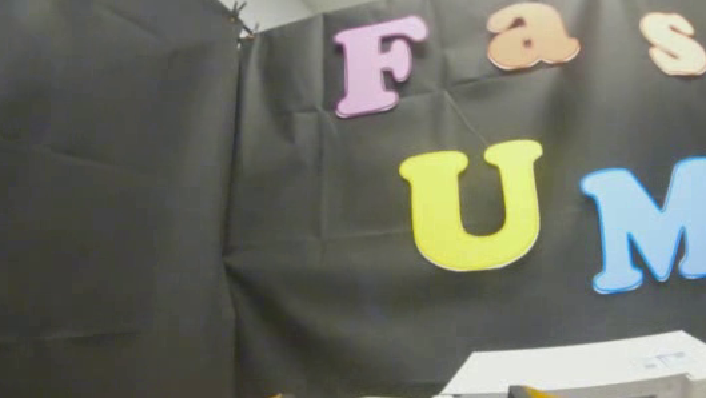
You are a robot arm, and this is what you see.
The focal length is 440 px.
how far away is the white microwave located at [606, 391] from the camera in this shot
Looks like 44.1 centimeters.
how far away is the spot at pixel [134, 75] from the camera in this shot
Looks like 100.7 centimeters.
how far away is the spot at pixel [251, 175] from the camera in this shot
Looks like 124.2 centimeters.
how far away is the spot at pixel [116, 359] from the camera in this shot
Looks like 76.6 centimeters.
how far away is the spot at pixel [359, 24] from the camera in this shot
Looks like 137.5 centimeters.
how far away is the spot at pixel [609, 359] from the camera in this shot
Looks like 55.7 centimeters.
